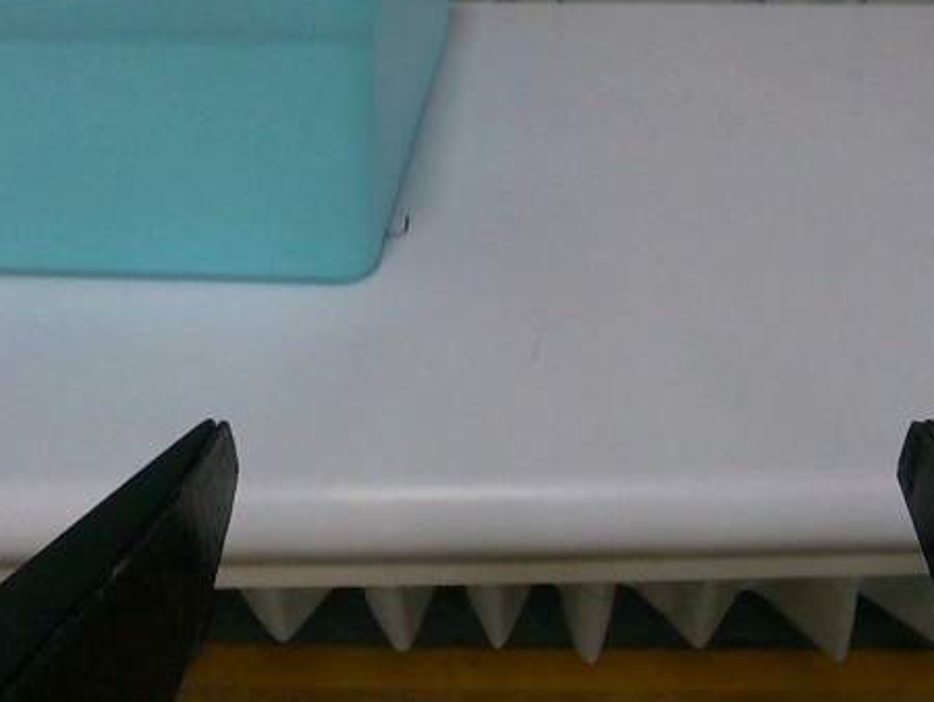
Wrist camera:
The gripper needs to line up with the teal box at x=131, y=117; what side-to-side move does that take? 5.0 in to the left
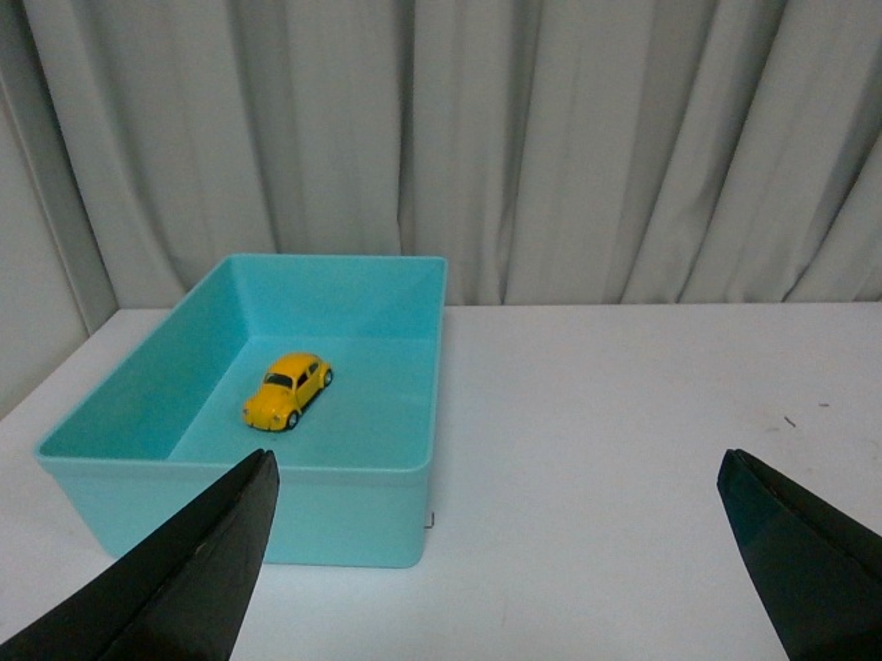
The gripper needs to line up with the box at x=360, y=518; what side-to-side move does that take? 2.2 in to the left
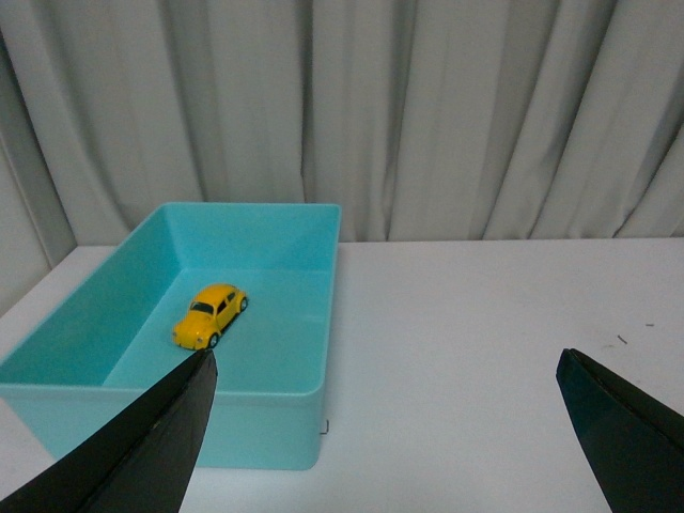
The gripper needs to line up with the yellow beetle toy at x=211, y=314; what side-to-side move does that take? 5.8 in to the left
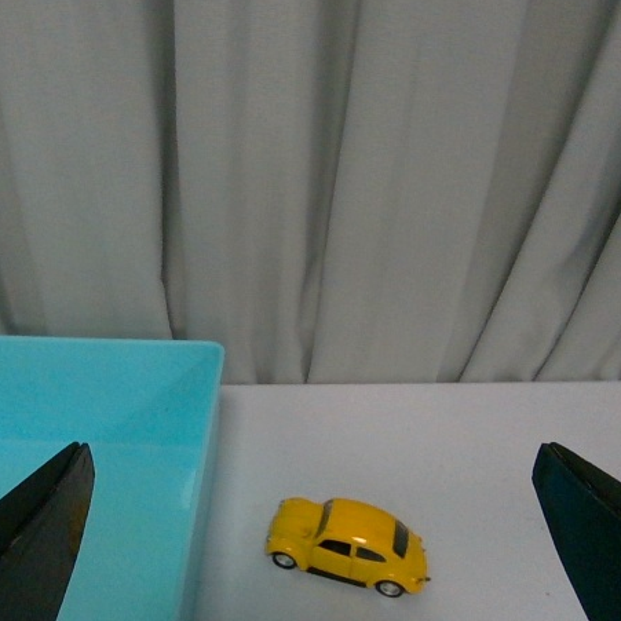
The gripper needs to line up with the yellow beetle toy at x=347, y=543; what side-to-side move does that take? 1.9 in to the right
